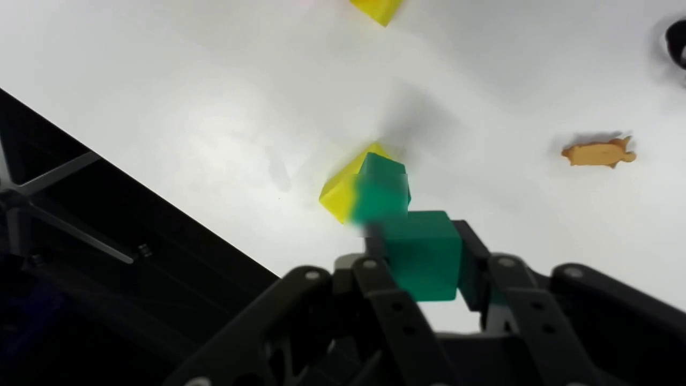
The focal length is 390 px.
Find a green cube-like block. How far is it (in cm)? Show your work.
Location: (382, 188)
Opposite edges: (355, 186), (409, 195)
Span in the image = √((409 - 355)² + (195 - 186)²) = 55 px
Physical span ≈ 3.3 cm
Depth = focal length × physical span / span in the image = 390 × 3.3 / 55 = 23.4 cm
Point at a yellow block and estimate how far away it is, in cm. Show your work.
Location: (336, 197)
Opposite edges: (329, 211), (377, 142)
Span in the image = √((377 - 329)² + (211 - 142)²) = 84 px
Physical span ≈ 6.6 cm
Depth = focal length × physical span / span in the image = 390 × 6.6 / 84 = 30.6 cm
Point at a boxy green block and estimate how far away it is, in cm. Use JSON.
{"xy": [422, 239], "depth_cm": 14.9}
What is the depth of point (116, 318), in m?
1.372
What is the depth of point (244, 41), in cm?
28.9
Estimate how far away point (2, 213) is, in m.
1.049
